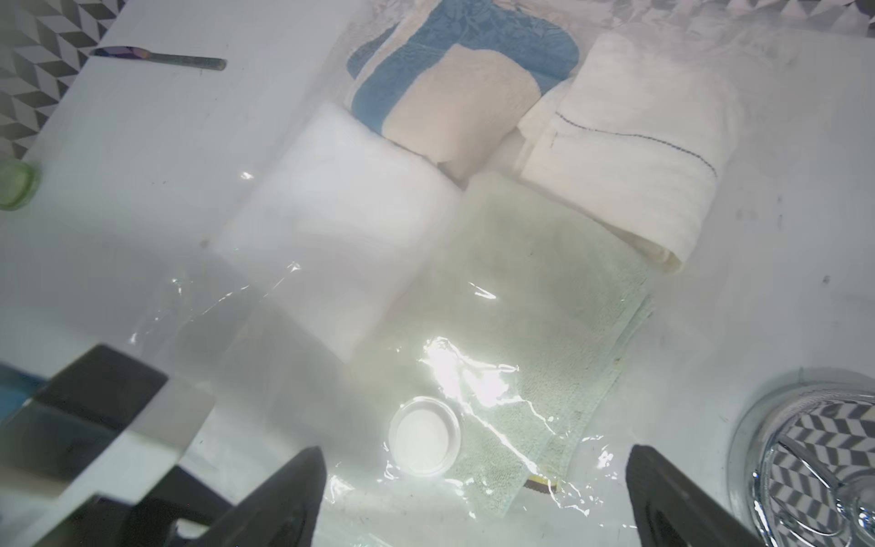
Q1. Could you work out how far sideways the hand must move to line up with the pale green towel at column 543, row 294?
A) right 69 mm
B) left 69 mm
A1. A

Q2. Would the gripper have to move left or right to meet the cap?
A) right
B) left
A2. B

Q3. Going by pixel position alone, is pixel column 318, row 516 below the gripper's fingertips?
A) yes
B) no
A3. A

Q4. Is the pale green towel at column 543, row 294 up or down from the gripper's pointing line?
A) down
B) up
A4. A

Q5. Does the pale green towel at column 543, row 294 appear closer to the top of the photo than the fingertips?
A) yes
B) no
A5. A

